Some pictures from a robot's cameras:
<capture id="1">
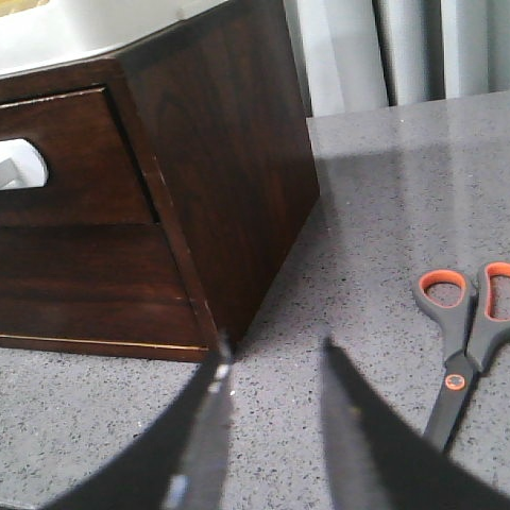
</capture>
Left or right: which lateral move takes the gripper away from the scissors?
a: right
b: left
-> b
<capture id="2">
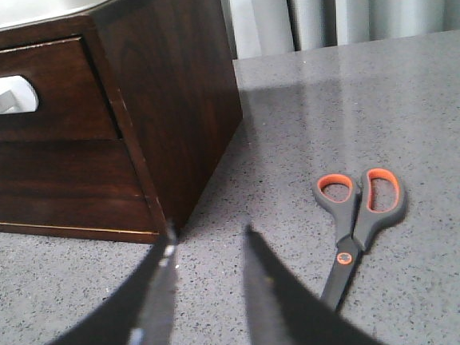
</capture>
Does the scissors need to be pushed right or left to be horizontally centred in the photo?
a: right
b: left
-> b
